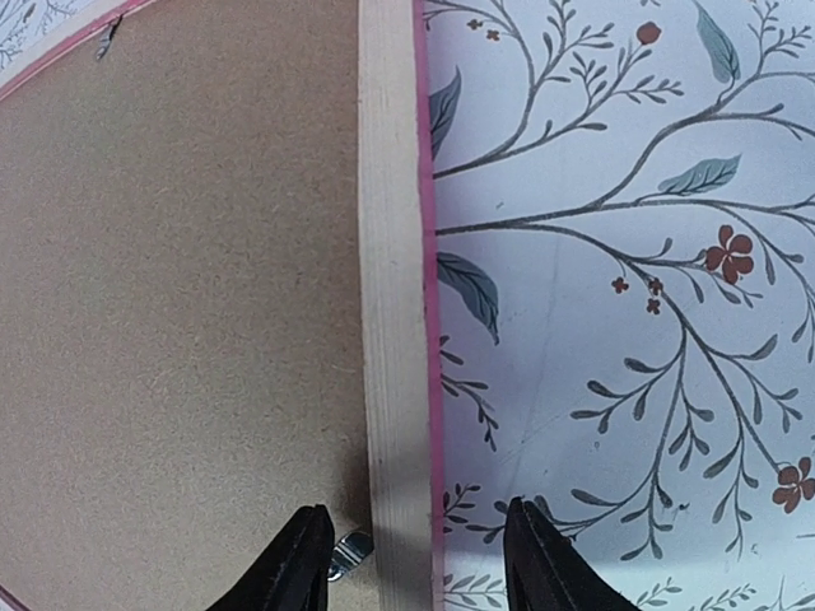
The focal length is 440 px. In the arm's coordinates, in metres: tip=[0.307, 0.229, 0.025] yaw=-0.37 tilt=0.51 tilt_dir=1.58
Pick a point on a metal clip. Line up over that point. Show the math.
Metal clip: pixel (354, 546)
Where the gripper would land: (423, 507)
Gap right in the picture ≈ -0.019 m
Gap up in the picture ≈ -0.014 m
Picture right, in the arm's axes = (cos(yaw), sin(yaw)) = (cos(-0.37), sin(-0.37)) = (0.932, -0.362)
Picture up, in the arm's axes = (-sin(yaw), cos(yaw)) = (0.362, 0.932)
Move = gap right × picture right + gap up × picture up = -0.019 × (0.932, -0.362) + (-0.014) × (0.362, 0.932) = (-0.023, -0.006) m
Goal = tip + move = (0.307, 0.229) + (-0.023, -0.006) = (0.284, 0.223) m
Distance to move = √((-0.023)² + (-0.006)²) = 0.024 m
Lined up already (within 0.02 m)? 0.024 ≥ 0.02, so no
